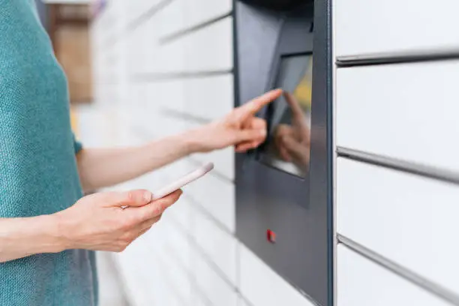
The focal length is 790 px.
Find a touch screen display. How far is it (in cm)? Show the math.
Position in the image: (290, 118)
Edge pixels: (286, 170), (298, 56)
Size in pixels = sqrt((298 - 286)^2 + (170 - 56)^2) = 115 px
Physical size: about 19.5 cm
Distance from the camera = focal length * physical size / size in pixels = 790 * 19.5 / 115 = 134.0 cm
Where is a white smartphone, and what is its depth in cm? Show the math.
Position in the image: (183, 181)
Edge pixels: (152, 199), (213, 164)
Size in pixels = sqrt((213 - 152)^2 + (199 - 164)^2) = 70 px
Physical size: about 10.1 cm
Distance from the camera = focal length * physical size / size in pixels = 790 * 10.1 / 70 = 114.0 cm
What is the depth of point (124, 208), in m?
1.124
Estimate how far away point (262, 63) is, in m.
1.430
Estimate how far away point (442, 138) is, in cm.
92.0
